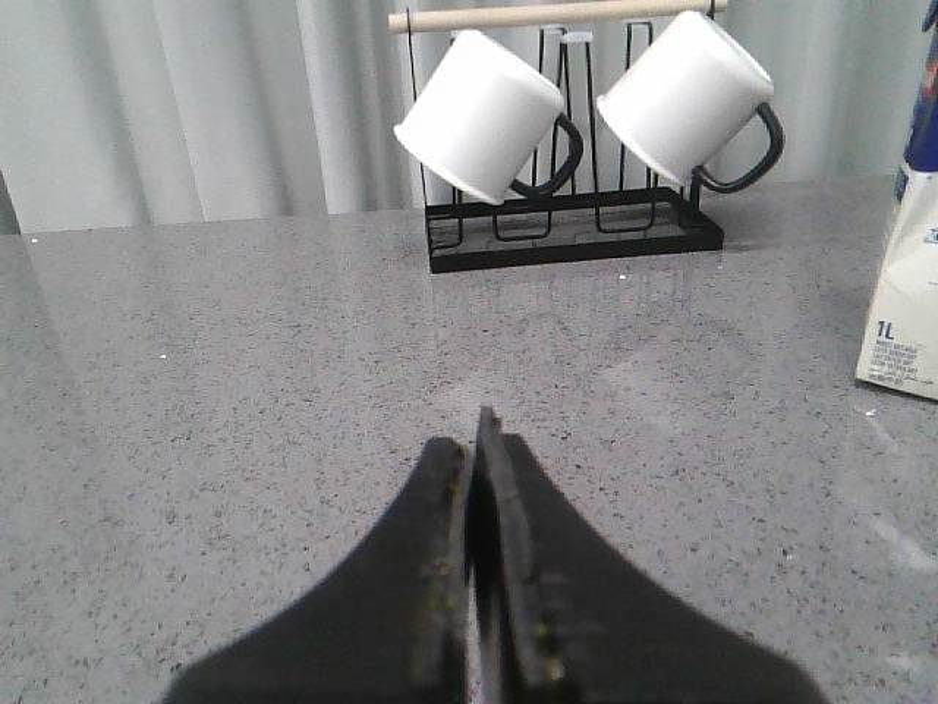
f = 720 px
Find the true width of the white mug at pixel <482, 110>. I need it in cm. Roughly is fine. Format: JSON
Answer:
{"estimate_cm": 12}
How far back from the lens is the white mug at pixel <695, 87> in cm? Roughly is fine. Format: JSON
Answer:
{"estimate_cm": 48}
